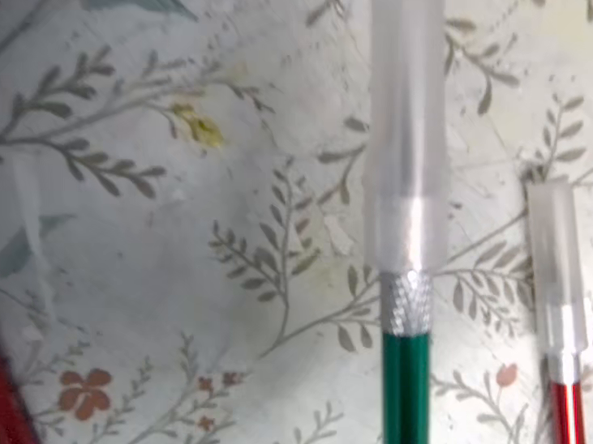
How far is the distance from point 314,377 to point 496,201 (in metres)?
0.07

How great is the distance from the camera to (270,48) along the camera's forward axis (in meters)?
0.14

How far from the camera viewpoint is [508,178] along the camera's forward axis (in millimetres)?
134

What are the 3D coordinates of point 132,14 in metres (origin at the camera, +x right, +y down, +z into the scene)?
(-0.038, -0.048, 0.143)

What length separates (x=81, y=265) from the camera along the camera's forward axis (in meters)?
0.15

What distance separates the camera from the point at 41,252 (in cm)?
15.4

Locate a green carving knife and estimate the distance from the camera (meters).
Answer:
[404, 398], 0.083 meters

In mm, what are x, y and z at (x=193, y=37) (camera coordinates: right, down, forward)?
(-24, -43, 142)

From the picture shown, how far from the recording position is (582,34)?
0.416 ft

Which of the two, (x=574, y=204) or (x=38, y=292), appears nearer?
(x=574, y=204)

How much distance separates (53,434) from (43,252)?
45 mm

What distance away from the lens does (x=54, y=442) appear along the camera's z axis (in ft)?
0.52

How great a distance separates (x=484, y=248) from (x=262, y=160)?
0.06m

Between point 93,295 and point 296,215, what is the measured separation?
0.06m

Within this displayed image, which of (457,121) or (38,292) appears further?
(38,292)

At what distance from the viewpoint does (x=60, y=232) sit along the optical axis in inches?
6.00

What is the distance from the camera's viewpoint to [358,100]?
0.449ft
